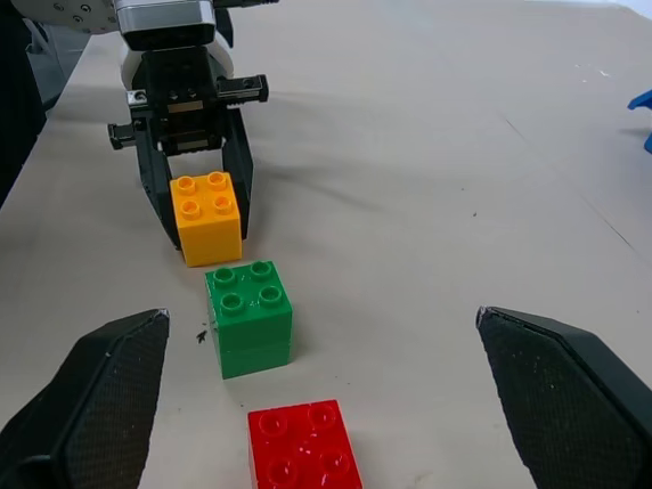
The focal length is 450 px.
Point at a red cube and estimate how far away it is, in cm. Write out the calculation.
Pixel: (304, 467)
Edges: (255, 477), (356, 463)
Size in pixels = √((356 − 255)² + (477 − 463)²) = 102 px
Physical size ≈ 3.1 cm
Distance from the camera = focal length × physical size / size in pixels = 450 × 3.1 / 102 = 13.7 cm
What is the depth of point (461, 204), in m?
0.287
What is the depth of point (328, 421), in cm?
14.7
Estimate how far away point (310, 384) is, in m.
0.192
